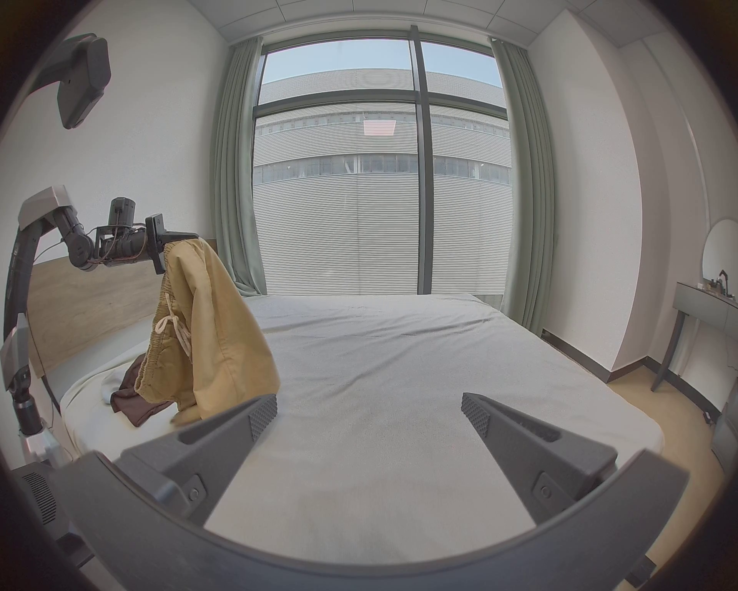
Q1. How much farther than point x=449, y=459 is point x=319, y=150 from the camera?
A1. ~104 centimetres.

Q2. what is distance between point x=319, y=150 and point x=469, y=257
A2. ~146 centimetres.

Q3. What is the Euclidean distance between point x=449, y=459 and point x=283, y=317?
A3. ~99 centimetres.

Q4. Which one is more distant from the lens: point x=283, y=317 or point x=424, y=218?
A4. Point x=424, y=218.

